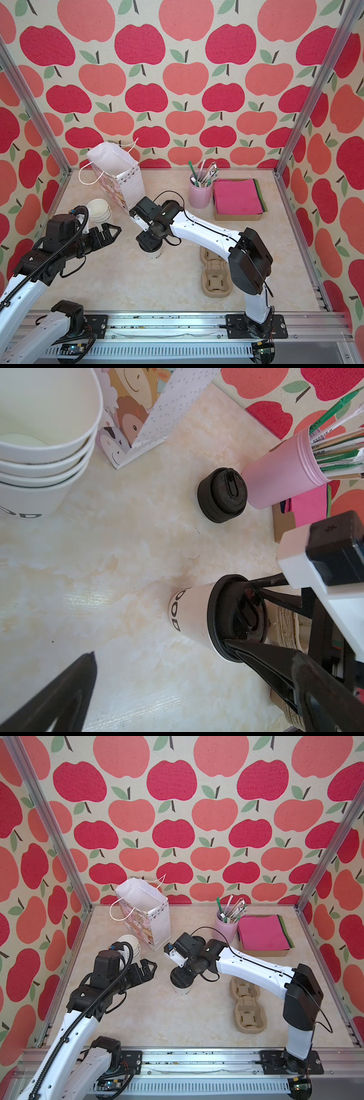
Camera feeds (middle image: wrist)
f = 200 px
Quick one: depth of the white cup at x=190, y=617?
A. 16.3 cm
B. 37.6 cm
C. 24.7 cm
C
the depth at point x=215, y=519?
A. 37.8 cm
B. 119.3 cm
C. 67.1 cm
A
Range to point x=69, y=656?
A. 23.5 cm
B. 11.3 cm
A
What's the distance to point x=354, y=587 from the camera position?
A. 11.1 cm
B. 34.1 cm
C. 19.4 cm
D. 59.7 cm
A
Find which of point x=230, y=684 and point x=39, y=395 lies farther from the camera.
A. point x=39, y=395
B. point x=230, y=684
B
Find the distance between point x=274, y=449 and the camera.
A. 19.5 cm
B. 28.1 cm
C. 40.6 cm
D. 58.5 cm
C
camera to point x=122, y=486 distance pls
A. 61.6 cm
B. 30.2 cm
B
What's the length of the vector from point x=354, y=587 to the white cup at x=190, y=617?
A. 17.2 cm
B. 8.1 cm
C. 36.5 cm
D. 3.8 cm
A
